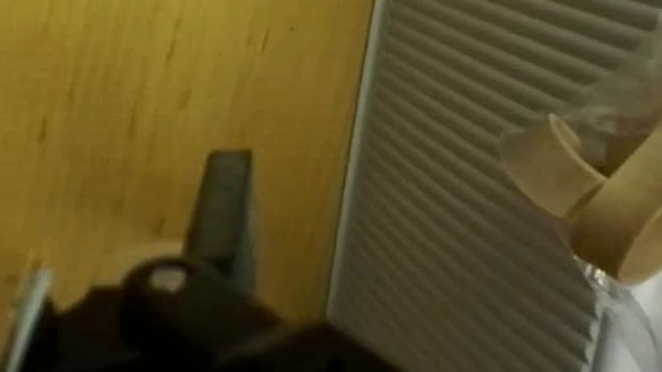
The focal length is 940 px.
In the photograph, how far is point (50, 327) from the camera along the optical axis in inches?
4.63

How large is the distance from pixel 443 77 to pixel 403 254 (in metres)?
0.066

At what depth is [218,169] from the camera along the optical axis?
0.143 m

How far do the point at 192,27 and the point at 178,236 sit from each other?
0.080 m

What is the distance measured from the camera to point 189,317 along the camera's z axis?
0.362ft

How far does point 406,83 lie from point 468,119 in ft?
0.160

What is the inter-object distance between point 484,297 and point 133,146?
0.140 m

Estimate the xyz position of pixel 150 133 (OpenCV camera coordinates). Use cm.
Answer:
(-6.6, -2.0, 34.6)

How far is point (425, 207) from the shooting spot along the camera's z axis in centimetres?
32.6

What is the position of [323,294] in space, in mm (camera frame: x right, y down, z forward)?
(-3, 44, 395)

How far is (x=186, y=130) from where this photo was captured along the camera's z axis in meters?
0.350

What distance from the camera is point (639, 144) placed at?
20.0 centimetres

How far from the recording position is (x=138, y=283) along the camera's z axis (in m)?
0.118

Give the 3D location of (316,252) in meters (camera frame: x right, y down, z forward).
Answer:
(-0.006, 0.026, 0.386)

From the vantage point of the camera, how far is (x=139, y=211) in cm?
35.4

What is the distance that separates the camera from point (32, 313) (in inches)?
4.46
